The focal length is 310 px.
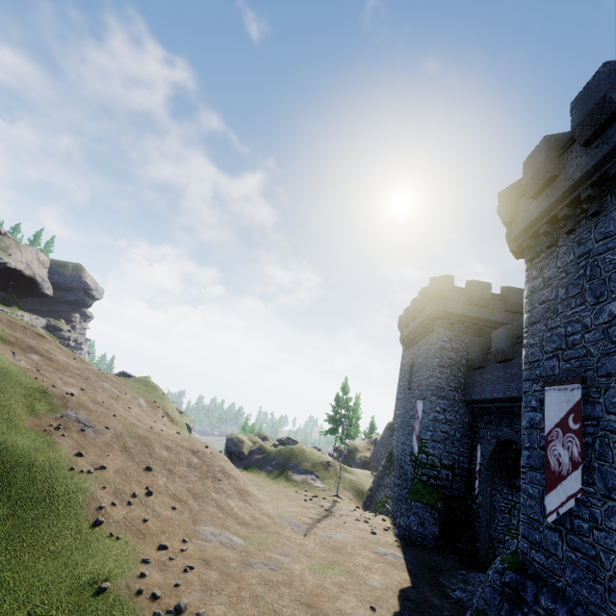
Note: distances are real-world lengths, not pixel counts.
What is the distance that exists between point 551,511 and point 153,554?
12372 mm

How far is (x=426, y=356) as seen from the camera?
23797mm

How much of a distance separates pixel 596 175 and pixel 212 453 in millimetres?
21856

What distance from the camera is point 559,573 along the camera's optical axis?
322 inches

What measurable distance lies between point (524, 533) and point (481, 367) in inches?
420

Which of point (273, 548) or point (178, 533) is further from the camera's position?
point (273, 548)

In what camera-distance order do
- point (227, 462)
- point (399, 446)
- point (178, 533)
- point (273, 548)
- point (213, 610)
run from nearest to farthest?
point (213, 610)
point (178, 533)
point (273, 548)
point (227, 462)
point (399, 446)

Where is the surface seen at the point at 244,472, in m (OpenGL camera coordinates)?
(-6.41, -16.68, -31.31)

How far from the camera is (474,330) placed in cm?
2236

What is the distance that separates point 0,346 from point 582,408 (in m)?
30.0

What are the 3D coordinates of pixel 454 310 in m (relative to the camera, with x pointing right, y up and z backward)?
(10.68, -0.18, -22.41)

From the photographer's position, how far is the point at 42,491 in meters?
10.8

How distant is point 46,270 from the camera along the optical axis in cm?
6725

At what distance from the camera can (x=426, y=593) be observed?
39.4 feet

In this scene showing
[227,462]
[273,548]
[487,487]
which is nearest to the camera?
[273,548]

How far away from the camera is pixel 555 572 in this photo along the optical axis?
8.30 metres

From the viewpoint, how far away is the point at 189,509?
44.6 feet

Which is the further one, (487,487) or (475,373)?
(475,373)

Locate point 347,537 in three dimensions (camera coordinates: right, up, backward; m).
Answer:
(2.03, -11.68, -15.67)

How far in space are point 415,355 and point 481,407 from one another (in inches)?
346

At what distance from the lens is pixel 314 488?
87.1ft

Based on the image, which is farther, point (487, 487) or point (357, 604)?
point (487, 487)

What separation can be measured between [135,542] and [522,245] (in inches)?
725
